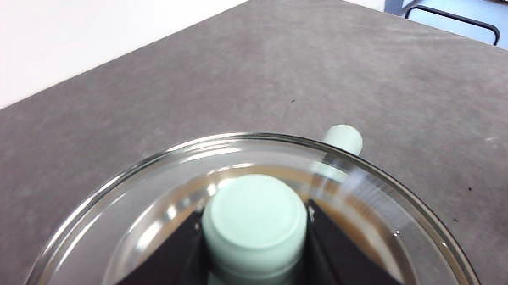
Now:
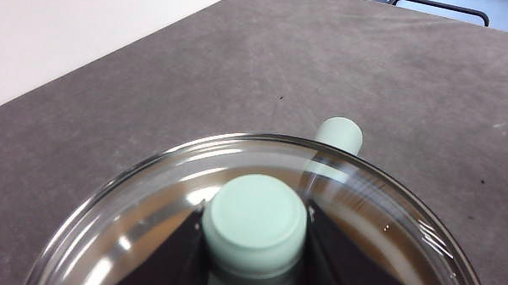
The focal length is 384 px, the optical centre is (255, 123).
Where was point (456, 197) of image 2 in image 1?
[444, 201]
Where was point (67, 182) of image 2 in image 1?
[99, 165]
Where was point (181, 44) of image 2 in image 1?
[203, 44]
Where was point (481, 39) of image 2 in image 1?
[484, 56]
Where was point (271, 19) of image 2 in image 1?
[288, 25]
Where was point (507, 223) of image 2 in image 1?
[488, 227]
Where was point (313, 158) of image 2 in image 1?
[318, 157]
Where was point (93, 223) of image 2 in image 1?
moved
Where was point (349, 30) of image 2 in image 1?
[361, 40]
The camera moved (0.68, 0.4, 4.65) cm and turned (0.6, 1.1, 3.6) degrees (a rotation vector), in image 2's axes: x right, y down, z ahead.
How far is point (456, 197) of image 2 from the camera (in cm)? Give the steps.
Same point in image 1: (444, 201)
Lens distortion: small
With the camera's turn undone = (444, 201) rotated by (-0.6, -1.1, -3.6) degrees = (440, 193)
Shift in x = 440 − 456 = -16 px
Pixels from centre = 440 − 255 = 185 px
Depth = (focal length × move right − pixels from centre × move ahead) ÷ shift = (384 × 0.68 − 185 × 4.65) ÷ (-16) = (261.12 − 860.25) ÷ (-16) = -599.13 ÷ (-16) = 37.4 cm
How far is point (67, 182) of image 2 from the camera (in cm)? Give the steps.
Same point in image 1: (99, 165)
Lens distortion: small
With the camera's turn undone = (99, 165) rotated by (-0.6, -1.1, -3.6) degrees = (93, 179)
Shift in x = 93 − 67 = 26 px
Pixels from centre = 93 − 255 = -162 px
Depth = (focal length × move right − pixels from centre × move ahead) ÷ shift = (384 × 0.68 − (-162) × 4.65) ÷ 26 = (261.12 − (-753.3)) ÷ 26 = 1014.42 ÷ 26 = 39.0 cm
